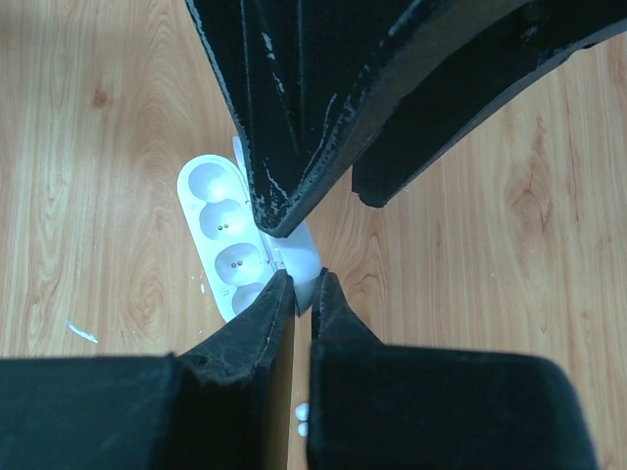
The distance between the lens and the surface at (x=282, y=355) is 8.8 centimeters.
The depth gap between the open white charging case at (x=226, y=238) and the farther surface at (x=572, y=243) is 30.2 centimeters.
The camera sees the surface at (x=383, y=43) at a depth of 6.4 centimeters.
The actual distance between the open white charging case at (x=226, y=238) and the surface at (x=143, y=238) is close to 25.8 centimeters.
Looking at the surface at (x=251, y=267) and the surface at (x=331, y=226), what sits nearer the lens is the surface at (x=251, y=267).
From the viewpoint of this photo, the surface at (x=30, y=77) is 37.8 centimeters away.
